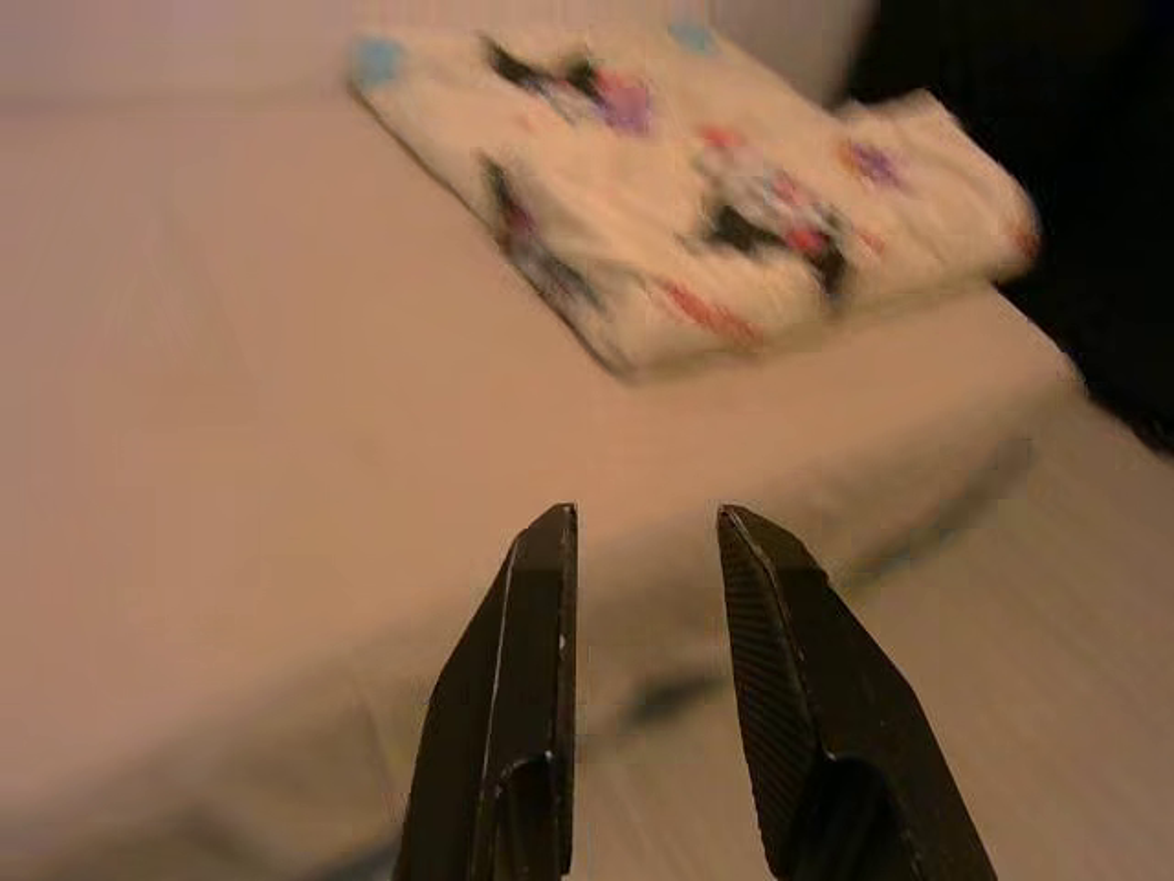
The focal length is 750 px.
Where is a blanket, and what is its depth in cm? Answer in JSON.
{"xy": [699, 204], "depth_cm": 81.7}
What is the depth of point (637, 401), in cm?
69.4
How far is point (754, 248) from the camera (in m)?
0.78
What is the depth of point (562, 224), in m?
0.73
